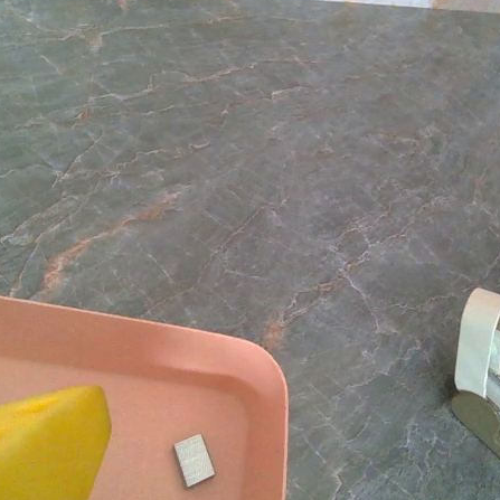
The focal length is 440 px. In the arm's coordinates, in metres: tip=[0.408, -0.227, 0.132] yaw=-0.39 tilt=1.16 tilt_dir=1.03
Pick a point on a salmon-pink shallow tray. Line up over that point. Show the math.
Salmon-pink shallow tray: pixel (176, 383)
Spot straight below the gripper: (221, 497)
Gap right in the picture ≈ -0.026 m
Gap up in the picture ≈ 0.045 m
Picture right, in the arm's axes = (cos(yaw), sin(yaw)) = (cos(-0.39), sin(-0.39)) = (0.925, -0.380)
Picture up, in the arm's axes = (-sin(yaw), cos(yaw)) = (0.380, 0.925)
Move = gap right · picture right + gap up · picture up = -0.026 · (0.925, -0.380) + 0.045 · (0.380, 0.925) = (-0.007, 0.052) m
Goal = tip + move = (0.408, -0.227) + (-0.007, 0.052) = (0.401, -0.175) m
Length of the move = √((-0.007)² + 0.052²) = 0.052 m
Lined up to begin with (within 0.02 m)? 0.052 ≥ 0.02, so no
